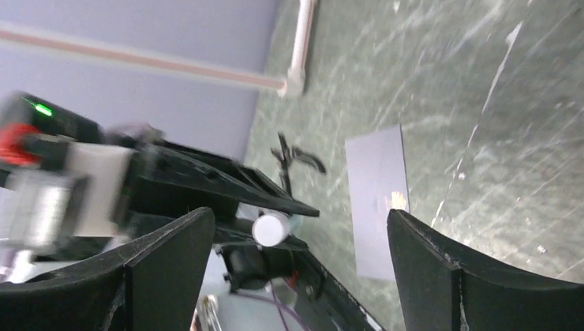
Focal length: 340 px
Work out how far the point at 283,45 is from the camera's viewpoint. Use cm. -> 71.8 centimeters
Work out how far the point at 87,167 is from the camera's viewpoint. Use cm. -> 21.4 centimeters
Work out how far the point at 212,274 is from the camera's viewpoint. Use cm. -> 57.1 centimeters
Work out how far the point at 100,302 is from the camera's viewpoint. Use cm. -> 7.3 centimeters
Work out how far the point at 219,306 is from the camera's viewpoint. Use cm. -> 95.6 centimeters
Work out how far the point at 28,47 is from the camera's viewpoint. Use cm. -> 41.6 centimeters
